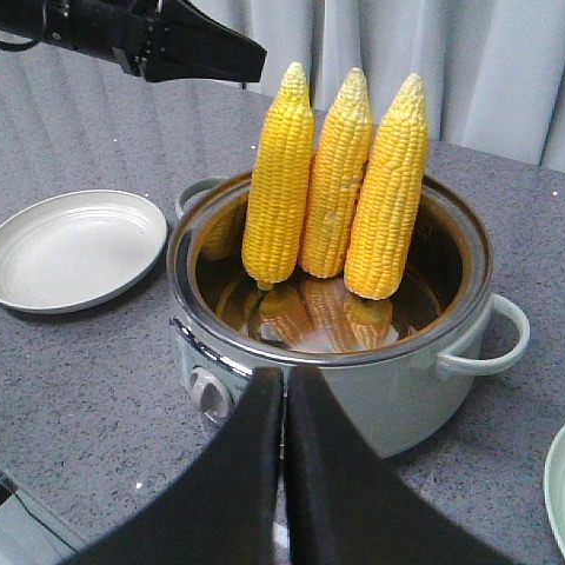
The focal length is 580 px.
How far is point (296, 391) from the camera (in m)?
0.10
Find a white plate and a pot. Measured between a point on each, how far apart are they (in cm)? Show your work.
White plate: at (77, 247), depth ≈ 65.5 cm
Pot: at (398, 361), depth ≈ 35.1 cm
Difference in the image plane ≈ 31.3 cm
Depth difference = 65.5 - 35.1 = 30.4 cm
Straight-line distance = √(difference in the image plane² + depth difference²) = √(31.3² + 30.4²) = 43.6 cm
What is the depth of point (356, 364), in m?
0.35
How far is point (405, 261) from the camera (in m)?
0.51
